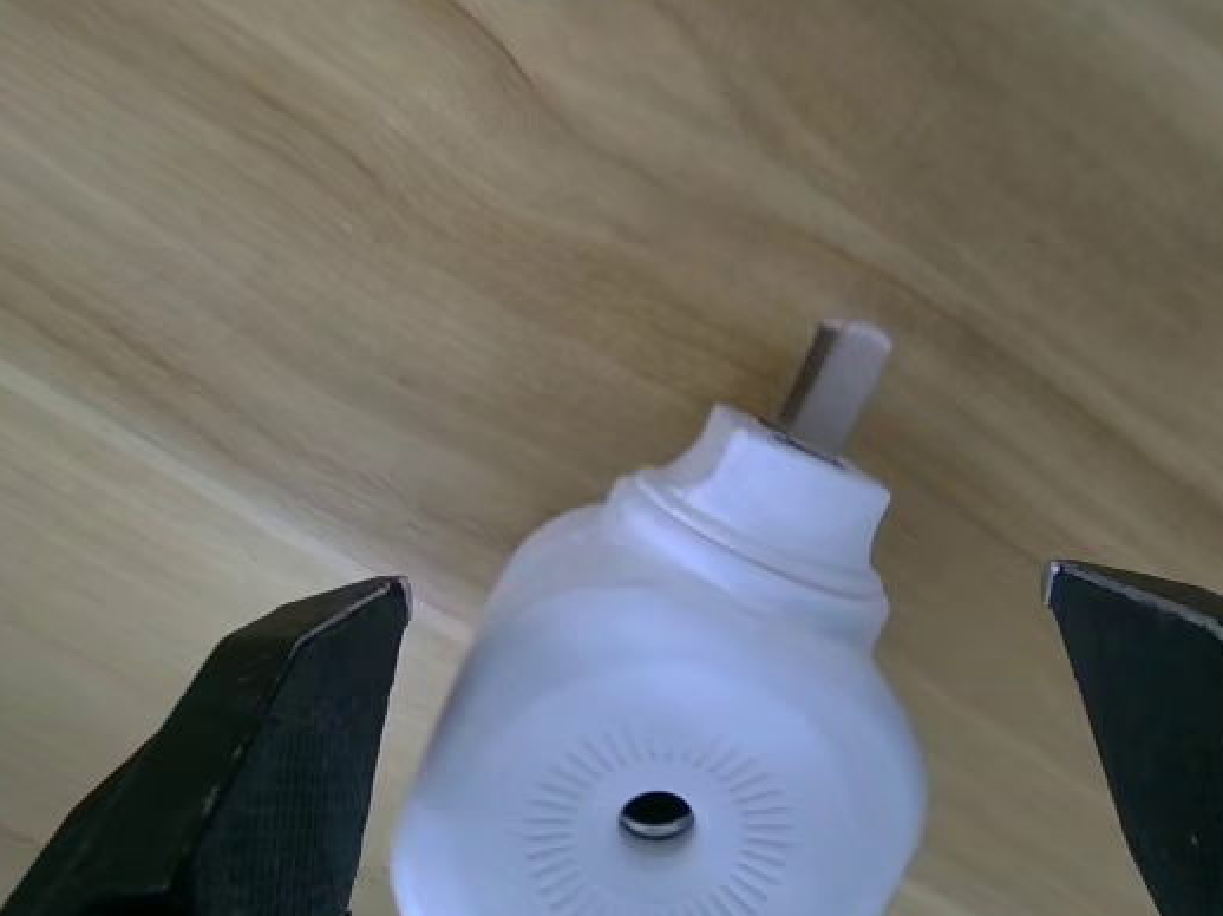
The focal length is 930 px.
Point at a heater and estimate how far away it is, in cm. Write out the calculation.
Position in the image: (669, 827)
Endpoints: (500, 588), (921, 767)
Span in pixels = sqrt((921 - 500)^2 + (767 - 588)^2) = 457 px
True span ≈ 4.8 cm
Depth = focal length * true span / span in pixels = 930 * 4.8 / 457 = 9.8 cm
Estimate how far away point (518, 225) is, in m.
0.123
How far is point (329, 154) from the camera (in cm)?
12.0
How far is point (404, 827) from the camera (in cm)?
9.3
